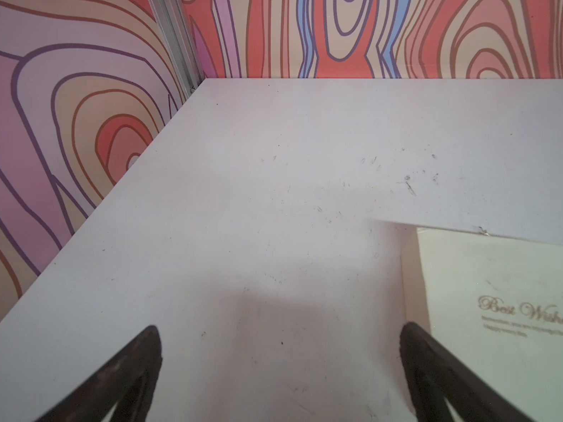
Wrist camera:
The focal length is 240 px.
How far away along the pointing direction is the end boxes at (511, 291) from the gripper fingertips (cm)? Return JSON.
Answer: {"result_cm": 3.0}
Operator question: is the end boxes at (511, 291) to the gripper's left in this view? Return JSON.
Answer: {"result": false}
